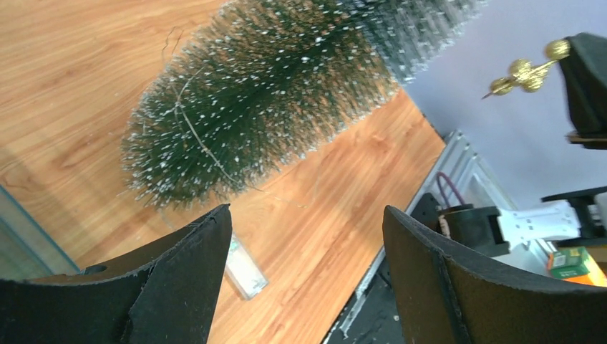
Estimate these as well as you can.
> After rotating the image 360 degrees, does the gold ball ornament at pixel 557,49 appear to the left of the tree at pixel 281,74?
no
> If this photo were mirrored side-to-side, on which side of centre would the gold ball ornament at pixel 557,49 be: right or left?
left
